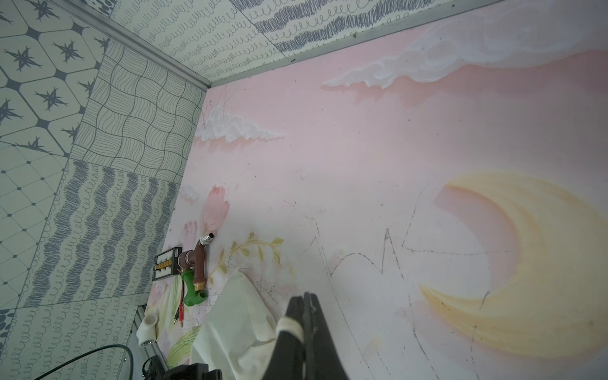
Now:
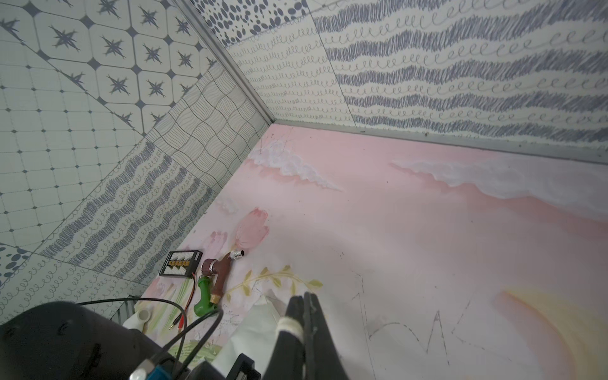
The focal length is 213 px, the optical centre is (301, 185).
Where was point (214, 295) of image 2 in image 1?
[197, 284]
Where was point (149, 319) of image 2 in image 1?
[158, 320]
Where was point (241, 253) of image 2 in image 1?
[210, 236]
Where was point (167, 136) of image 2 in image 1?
[94, 148]
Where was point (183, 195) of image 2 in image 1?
[145, 200]
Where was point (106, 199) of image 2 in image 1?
[62, 233]
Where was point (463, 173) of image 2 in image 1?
[394, 67]
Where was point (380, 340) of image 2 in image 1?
[341, 275]
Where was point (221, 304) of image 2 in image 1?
[207, 289]
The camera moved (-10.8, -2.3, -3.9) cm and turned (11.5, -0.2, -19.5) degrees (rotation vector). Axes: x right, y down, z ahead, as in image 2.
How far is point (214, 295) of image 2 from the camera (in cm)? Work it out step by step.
Same point in image 1: (197, 284)
Lens distortion: small, but non-square pixels can throw off triangulation
Depth ≈ 47.0 cm
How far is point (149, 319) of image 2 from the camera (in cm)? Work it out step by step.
Same point in image 1: (158, 320)
Lens distortion: small, but non-square pixels can throw off triangulation
Depth ≈ 56.5 cm
